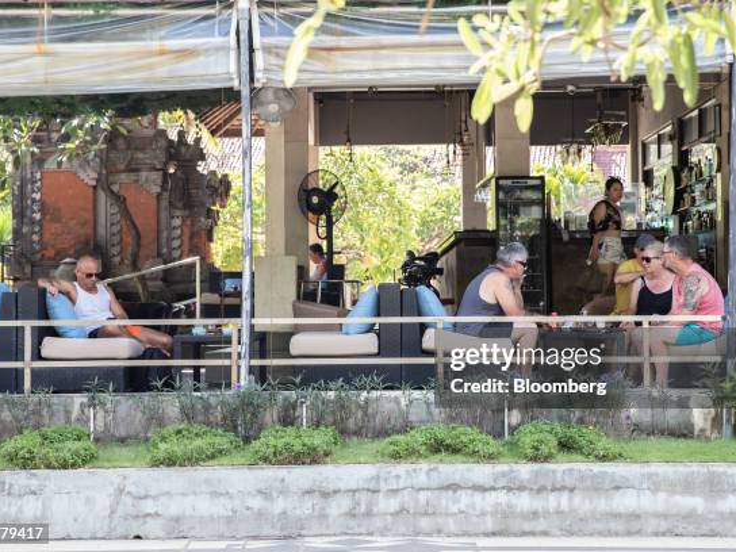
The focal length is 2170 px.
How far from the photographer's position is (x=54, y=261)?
80.5ft

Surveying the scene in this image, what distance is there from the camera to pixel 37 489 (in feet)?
39.4

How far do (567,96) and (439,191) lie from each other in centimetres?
3005

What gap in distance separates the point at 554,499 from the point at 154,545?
2.20m

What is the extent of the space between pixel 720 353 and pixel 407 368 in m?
2.08

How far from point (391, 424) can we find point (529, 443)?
167 centimetres

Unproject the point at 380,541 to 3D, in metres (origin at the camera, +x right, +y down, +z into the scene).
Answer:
(0.07, 1.42, 11.62)

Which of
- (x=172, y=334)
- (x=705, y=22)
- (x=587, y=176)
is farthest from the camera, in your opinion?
(x=587, y=176)

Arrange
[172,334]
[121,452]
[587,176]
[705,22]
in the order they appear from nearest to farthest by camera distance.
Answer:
[705,22] < [121,452] < [172,334] < [587,176]

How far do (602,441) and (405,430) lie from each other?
1.69m

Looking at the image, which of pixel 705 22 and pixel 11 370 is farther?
pixel 11 370

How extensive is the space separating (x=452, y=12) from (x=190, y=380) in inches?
119

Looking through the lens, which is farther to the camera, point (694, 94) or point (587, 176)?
point (587, 176)

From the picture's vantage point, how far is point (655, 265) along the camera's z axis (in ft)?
50.5

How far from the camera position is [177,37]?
14346mm

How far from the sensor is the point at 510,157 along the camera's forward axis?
27.4 meters

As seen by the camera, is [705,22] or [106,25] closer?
[705,22]

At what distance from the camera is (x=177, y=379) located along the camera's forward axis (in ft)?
47.8

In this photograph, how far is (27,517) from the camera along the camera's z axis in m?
12.0

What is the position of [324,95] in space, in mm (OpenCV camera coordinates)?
(-712, -2926, 35193)

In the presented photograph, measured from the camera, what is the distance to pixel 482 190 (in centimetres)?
3464

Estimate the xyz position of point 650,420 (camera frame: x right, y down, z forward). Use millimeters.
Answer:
(1809, 924, 13940)

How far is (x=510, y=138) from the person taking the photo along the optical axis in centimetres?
2741
